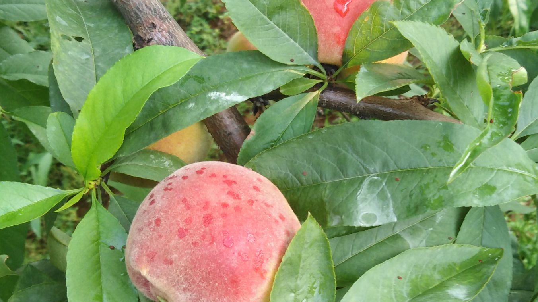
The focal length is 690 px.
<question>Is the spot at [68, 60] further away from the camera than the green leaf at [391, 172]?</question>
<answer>yes</answer>
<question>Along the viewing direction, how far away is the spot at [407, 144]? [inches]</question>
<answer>10.5 in</answer>
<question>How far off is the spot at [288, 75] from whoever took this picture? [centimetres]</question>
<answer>29.8 cm</answer>
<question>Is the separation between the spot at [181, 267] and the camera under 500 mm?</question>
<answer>yes</answer>
